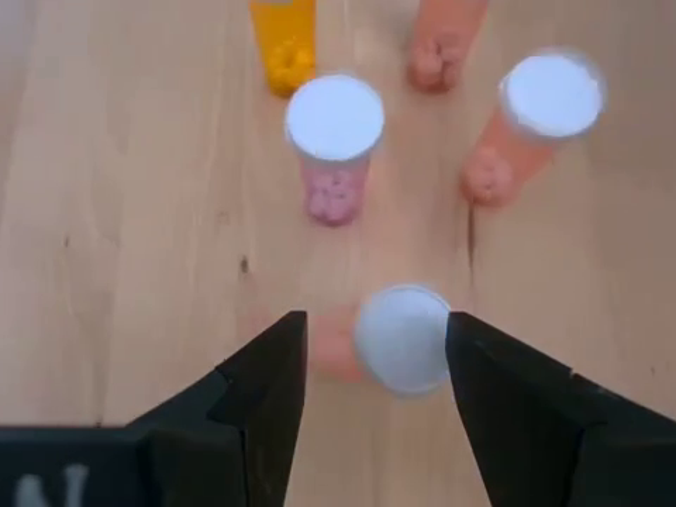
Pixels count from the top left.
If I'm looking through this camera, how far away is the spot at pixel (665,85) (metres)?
0.194 metres.

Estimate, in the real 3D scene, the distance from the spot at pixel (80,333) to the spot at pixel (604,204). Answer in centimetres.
20.6 centimetres.

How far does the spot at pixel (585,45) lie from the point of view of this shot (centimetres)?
19.8 centimetres.

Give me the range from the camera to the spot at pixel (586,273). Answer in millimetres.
173 millimetres.

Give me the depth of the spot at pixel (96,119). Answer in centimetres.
18.7 centimetres.

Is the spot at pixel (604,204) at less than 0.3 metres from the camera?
Yes.

